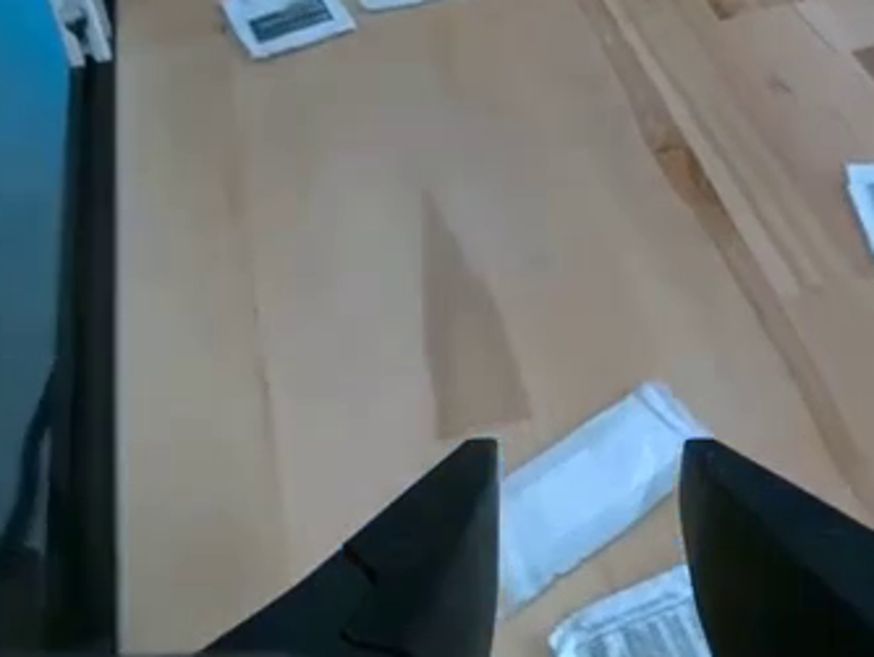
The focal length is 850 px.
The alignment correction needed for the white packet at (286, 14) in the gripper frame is 0.122 m left and 0.053 m up.
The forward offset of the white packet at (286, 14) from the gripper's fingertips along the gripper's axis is 0.329 m.
